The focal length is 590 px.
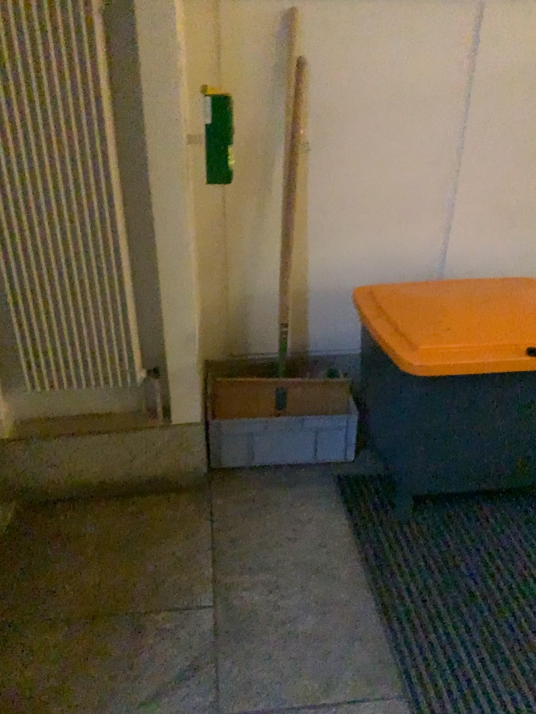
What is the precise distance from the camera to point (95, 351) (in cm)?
201

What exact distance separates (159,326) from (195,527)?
2.33 feet

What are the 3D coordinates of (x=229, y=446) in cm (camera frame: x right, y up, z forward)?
(-15, -38, 232)

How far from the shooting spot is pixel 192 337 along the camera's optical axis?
2.24 m

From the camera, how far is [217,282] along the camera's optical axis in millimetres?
2443

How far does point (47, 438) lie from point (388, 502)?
1.25m

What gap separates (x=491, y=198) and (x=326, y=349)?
90 cm

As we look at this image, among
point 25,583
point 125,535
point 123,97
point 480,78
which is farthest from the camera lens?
point 480,78

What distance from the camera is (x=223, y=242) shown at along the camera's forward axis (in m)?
2.37

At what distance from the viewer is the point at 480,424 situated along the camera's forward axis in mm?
1918

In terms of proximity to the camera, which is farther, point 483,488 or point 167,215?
point 483,488

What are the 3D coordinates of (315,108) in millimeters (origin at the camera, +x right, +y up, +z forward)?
(175, 870, 2141)

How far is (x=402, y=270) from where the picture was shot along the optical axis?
2.46 meters

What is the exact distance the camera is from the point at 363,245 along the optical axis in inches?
94.6

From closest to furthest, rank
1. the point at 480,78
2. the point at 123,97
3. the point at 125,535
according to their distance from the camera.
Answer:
the point at 123,97 < the point at 125,535 < the point at 480,78

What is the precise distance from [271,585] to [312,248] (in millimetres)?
1277

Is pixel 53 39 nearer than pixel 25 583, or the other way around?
pixel 53 39

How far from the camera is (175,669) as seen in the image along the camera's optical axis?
1582 mm

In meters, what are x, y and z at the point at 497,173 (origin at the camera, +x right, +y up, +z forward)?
(0.90, 0.69, 2.32)

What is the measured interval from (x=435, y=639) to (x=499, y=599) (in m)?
0.27

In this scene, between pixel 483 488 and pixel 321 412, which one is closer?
pixel 483 488

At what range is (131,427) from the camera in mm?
2162

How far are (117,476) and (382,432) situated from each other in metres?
0.98
